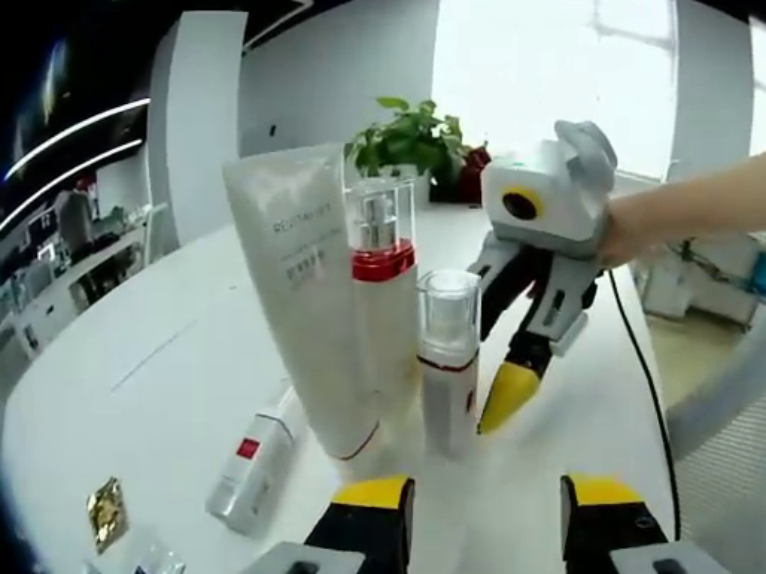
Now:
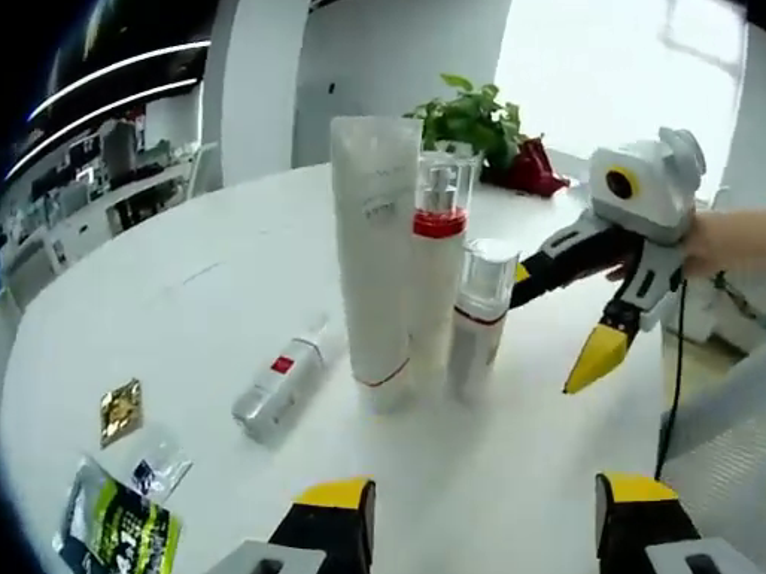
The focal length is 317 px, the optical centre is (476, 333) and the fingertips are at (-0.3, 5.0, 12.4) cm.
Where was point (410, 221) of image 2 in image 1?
[347, 265]
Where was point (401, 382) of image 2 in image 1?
[377, 446]
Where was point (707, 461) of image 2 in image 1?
[715, 457]
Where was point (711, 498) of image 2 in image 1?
[727, 494]
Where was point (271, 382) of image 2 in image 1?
[240, 470]
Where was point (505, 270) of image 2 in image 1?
[468, 306]
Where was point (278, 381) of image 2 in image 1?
[246, 468]
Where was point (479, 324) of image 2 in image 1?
[448, 372]
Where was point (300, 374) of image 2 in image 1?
[269, 456]
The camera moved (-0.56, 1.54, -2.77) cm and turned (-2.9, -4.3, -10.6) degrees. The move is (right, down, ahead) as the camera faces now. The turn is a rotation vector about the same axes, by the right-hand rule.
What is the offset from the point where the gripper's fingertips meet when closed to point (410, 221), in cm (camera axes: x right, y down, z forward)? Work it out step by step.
Match in image 1: (347, 265)
Lens distortion: too large to triangulate
Depth: about 16.2 cm
Right of the camera: about -3.6 cm
Down from the camera: about -6.1 cm
Offset = (right, down, depth) - fingertips = (-3.6, -6.1, 16.2) - (-0.3, 5.0, 12.4) = (-3.3, -11.1, 3.8) cm
If I closed now, would that point be between the fingertips? no
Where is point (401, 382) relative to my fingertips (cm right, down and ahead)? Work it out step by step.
Match in image 1: (377, 446)
Lens distortion: too large to triangulate
Depth: about 22.2 cm
Right of the camera: about -5.4 cm
Down from the camera: about 3.5 cm
Offset = (right, down, depth) - fingertips = (-5.4, 3.5, 22.2) - (-0.3, 5.0, 12.4) = (-5.1, -1.5, 9.8) cm
If I closed now, would that point be between the fingertips? no
